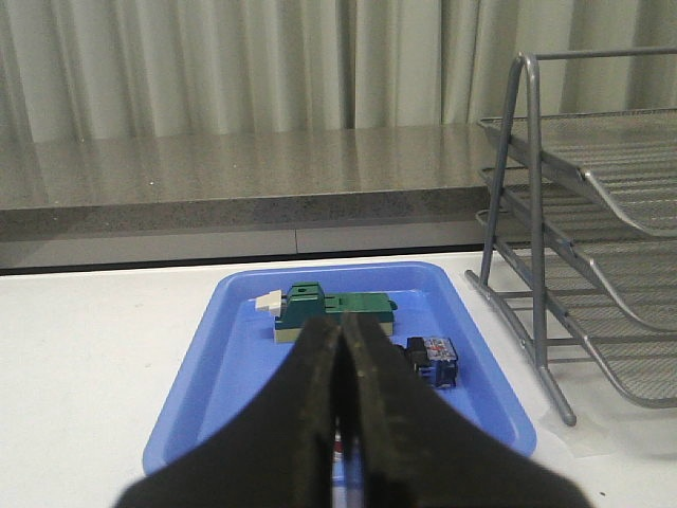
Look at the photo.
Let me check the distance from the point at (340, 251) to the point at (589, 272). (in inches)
16.5
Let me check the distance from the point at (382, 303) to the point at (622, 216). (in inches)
9.9
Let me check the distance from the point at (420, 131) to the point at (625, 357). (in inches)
31.1
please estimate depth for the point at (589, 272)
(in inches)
14.1
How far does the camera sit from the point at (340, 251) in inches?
29.2
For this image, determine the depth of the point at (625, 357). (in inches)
17.7
